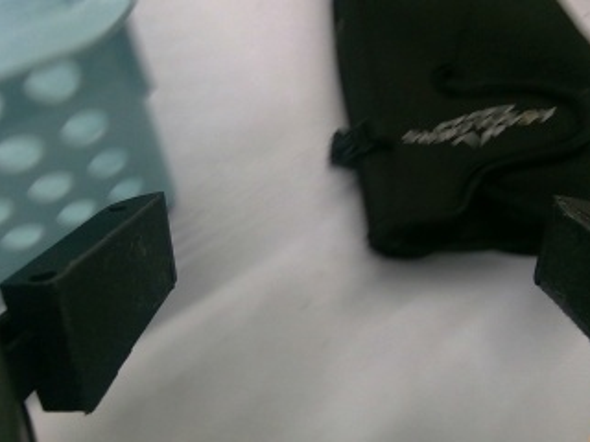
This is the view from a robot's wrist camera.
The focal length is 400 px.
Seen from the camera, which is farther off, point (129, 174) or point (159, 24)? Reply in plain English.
The more distant is point (159, 24).
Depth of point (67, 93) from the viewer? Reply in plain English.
3.7in or so.
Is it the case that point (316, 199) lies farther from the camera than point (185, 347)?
Yes.
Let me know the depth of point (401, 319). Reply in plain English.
Close to 5.4in.
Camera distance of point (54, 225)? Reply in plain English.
Its depth is about 5.0in.
